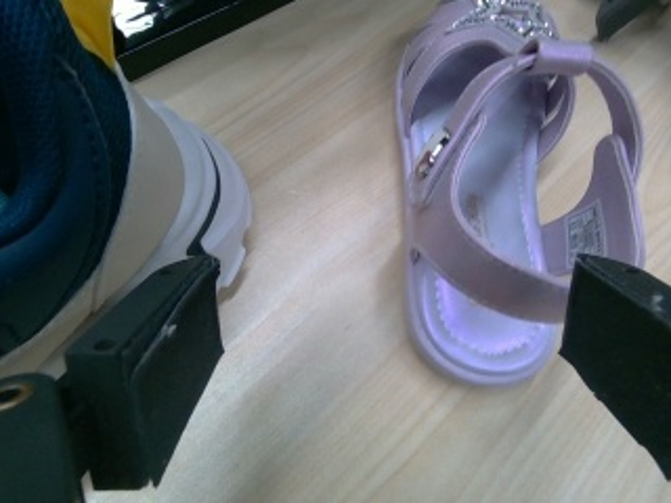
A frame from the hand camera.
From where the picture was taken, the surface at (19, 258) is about 3 inches away.
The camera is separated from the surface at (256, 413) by 6 inches.
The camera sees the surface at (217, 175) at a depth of 6 inches.
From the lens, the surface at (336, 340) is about 6 inches away.
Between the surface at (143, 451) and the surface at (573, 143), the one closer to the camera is the surface at (143, 451).
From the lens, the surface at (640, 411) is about 3 inches away.
